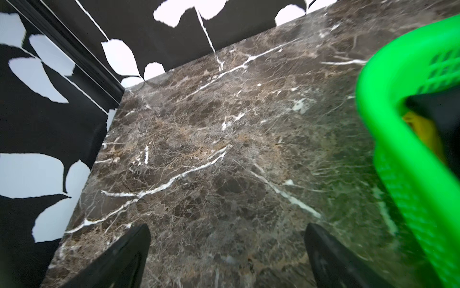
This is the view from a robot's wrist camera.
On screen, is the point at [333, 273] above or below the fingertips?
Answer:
below
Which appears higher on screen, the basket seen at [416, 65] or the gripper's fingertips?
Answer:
the basket seen at [416, 65]
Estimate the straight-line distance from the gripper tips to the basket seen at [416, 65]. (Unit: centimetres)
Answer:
18.0
